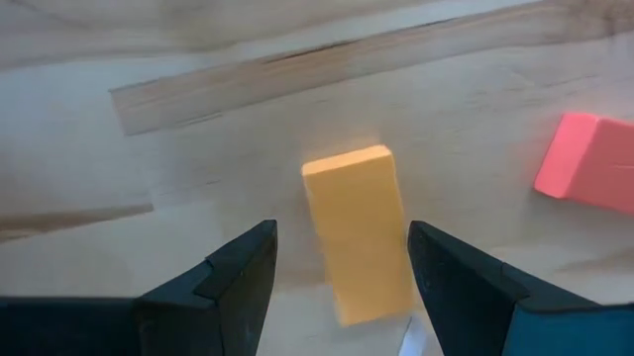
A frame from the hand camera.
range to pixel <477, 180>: 0.123 meters.
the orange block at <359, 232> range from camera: 0.112 meters.
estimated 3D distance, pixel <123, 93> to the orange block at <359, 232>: 0.091 meters.
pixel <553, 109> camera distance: 0.116 meters.
